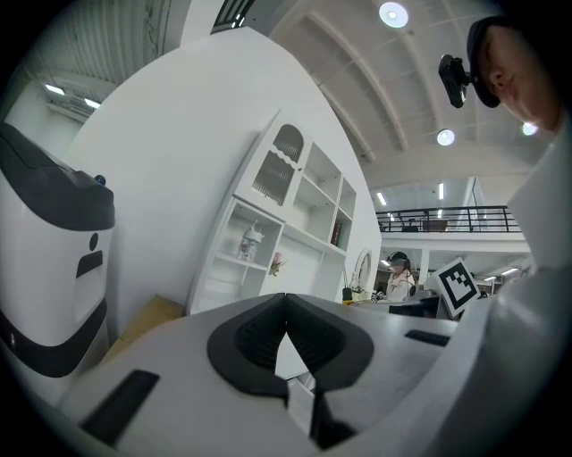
(1) How far away from the viewer does the spot at pixel (304, 232) sit? Use millimetres. Return JSON.
Solution: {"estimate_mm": 799}
(2) Please determine how far apart the spot at pixel (253, 261) and the spot at pixel (304, 232) are. Use millimetres. Return JSON.
Solution: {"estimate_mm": 343}
(3) Which object, the spot at pixel (225, 314) or the spot at pixel (309, 227), has more distance to the camera? Return JSON.
Solution: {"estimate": "spot at pixel (309, 227)"}
(4) How far is the spot at pixel (372, 214) from where the picture was taken? Use millimetres. Return JSON.
Solution: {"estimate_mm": 2140}
(5) i need the depth for the spot at pixel (253, 261)
Use millimetres. Return JSON.
Solution: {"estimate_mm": 637}
